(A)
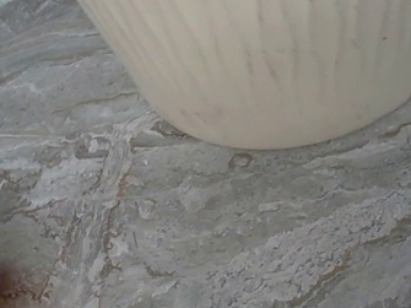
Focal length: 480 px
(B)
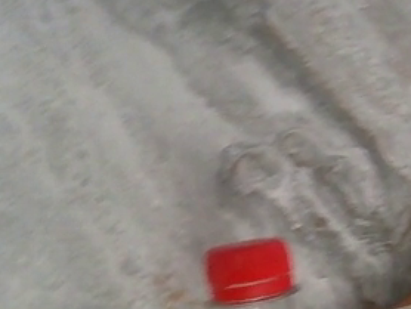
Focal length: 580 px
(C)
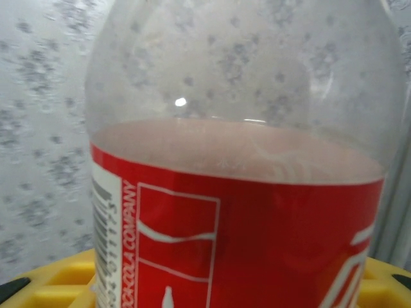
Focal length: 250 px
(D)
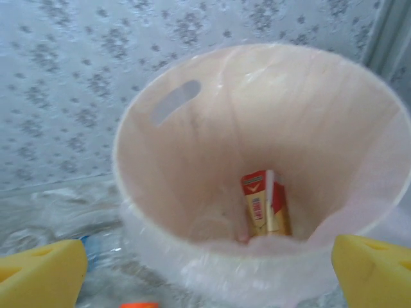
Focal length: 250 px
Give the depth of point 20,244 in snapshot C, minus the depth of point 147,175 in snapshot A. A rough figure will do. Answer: 8 cm
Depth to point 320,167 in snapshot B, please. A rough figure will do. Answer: 25 cm
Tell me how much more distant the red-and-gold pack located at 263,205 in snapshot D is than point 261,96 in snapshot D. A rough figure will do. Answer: 5 cm
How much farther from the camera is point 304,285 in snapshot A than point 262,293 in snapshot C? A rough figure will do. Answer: 18 cm
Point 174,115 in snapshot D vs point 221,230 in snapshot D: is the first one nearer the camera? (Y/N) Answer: Y
